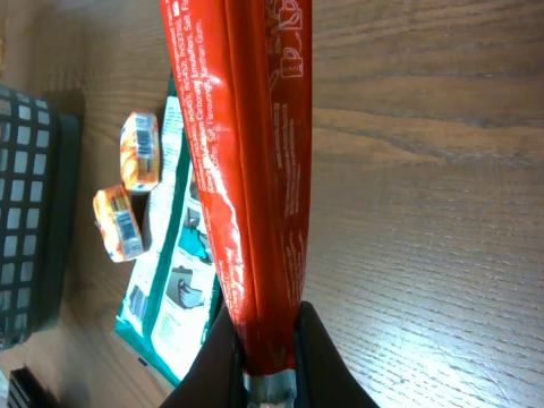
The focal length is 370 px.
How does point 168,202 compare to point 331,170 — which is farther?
point 168,202

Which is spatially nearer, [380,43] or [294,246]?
[294,246]

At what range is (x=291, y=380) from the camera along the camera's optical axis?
0.078 m

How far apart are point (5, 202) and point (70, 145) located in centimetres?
11.5

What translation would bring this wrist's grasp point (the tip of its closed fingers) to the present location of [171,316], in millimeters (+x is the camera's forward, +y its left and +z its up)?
(235, 88, -68)

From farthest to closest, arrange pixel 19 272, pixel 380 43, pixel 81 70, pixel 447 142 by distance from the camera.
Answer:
1. pixel 81 70
2. pixel 19 272
3. pixel 380 43
4. pixel 447 142

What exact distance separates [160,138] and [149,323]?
0.601 feet

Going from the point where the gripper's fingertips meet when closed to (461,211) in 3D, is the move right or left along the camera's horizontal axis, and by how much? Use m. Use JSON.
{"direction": "right", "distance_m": 0.105}

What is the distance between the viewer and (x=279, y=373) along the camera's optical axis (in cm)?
7.6

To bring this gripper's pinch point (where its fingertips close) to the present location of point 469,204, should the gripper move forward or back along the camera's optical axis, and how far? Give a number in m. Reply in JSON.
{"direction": "forward", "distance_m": 0.103}

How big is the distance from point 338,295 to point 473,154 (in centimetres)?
11.7

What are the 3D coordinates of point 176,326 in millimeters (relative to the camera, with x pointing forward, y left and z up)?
(327, 86, -110)

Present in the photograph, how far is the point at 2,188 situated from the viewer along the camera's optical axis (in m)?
0.459

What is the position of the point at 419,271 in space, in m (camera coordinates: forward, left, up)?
(0.212, -0.085, -0.039)

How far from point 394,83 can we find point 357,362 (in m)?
0.176

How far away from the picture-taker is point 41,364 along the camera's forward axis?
56.6 cm

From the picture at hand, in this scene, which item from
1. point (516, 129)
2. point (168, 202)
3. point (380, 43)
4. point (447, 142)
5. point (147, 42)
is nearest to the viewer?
point (516, 129)

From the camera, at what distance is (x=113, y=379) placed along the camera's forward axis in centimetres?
42.2

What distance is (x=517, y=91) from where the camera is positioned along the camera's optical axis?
0.613ft

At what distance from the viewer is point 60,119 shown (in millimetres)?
512

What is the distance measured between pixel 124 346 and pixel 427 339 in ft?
1.107

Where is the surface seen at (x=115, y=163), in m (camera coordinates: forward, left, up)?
(0.446, 0.193, 0.049)

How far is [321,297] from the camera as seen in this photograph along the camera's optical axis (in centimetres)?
25.2

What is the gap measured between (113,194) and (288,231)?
1.069 ft

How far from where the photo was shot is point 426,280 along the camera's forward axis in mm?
210

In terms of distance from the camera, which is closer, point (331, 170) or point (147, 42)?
point (331, 170)

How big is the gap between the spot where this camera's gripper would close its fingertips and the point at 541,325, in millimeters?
155
